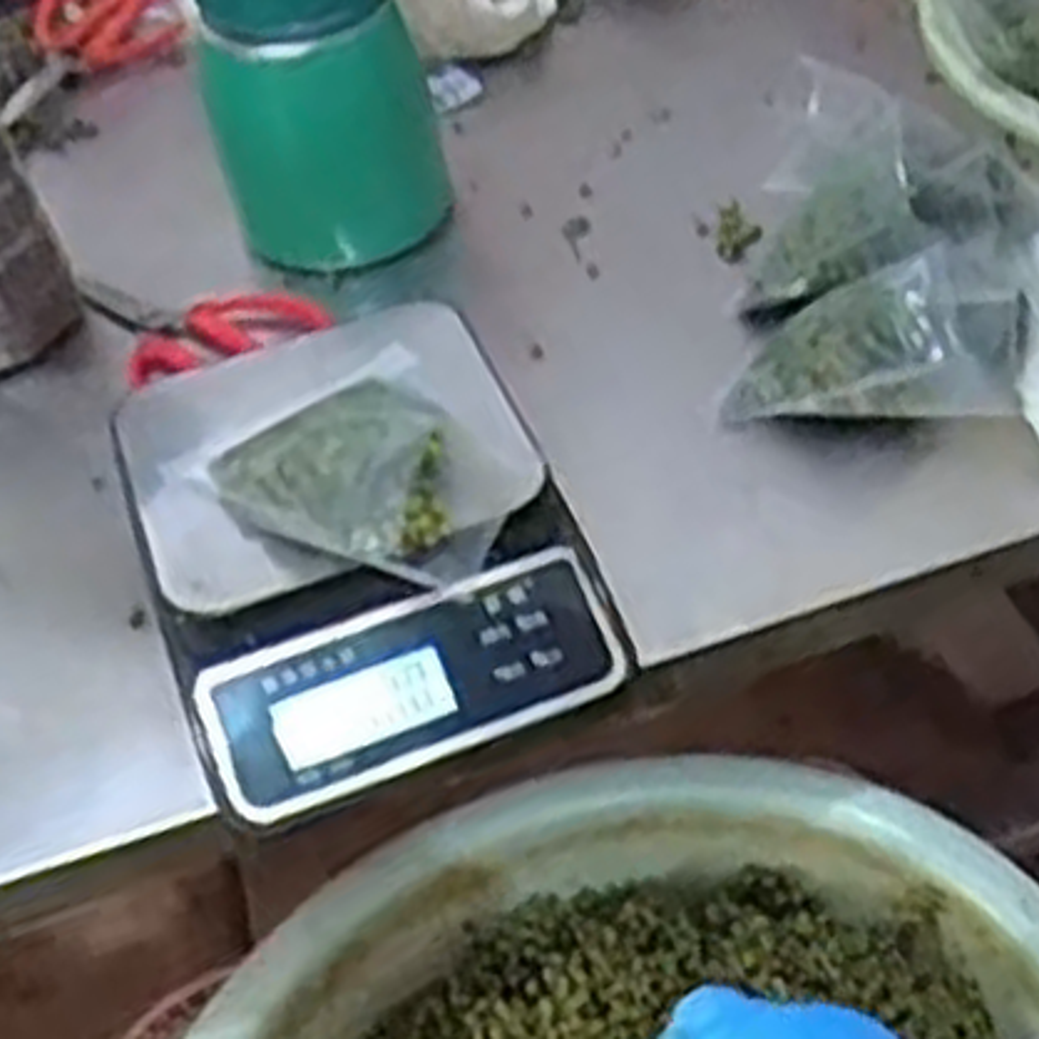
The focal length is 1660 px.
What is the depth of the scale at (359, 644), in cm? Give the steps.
Opposite edges: (269, 345), (436, 762)
Physical size ≈ 17.1 cm
Size in pixels = √((436 − 269)² + (762 − 345)²) = 449 px
Depth = focal length × physical size ÷ size in pixels = 1660 × 17.1 ÷ 449 = 63.2 cm
